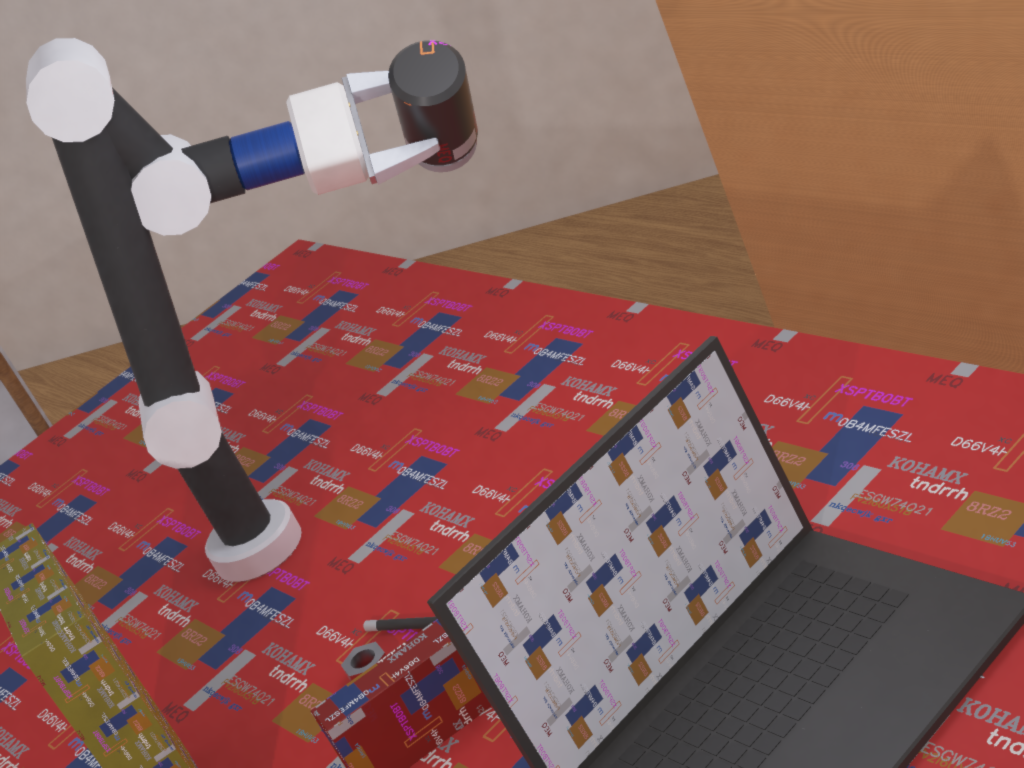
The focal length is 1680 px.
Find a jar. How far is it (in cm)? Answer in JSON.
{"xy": [435, 102], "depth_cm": 157.1}
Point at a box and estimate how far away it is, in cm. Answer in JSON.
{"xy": [402, 704], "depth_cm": 140.5}
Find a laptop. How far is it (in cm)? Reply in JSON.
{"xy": [710, 608], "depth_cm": 139.6}
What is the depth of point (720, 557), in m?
1.399
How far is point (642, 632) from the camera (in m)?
1.353
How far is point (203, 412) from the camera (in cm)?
167.0
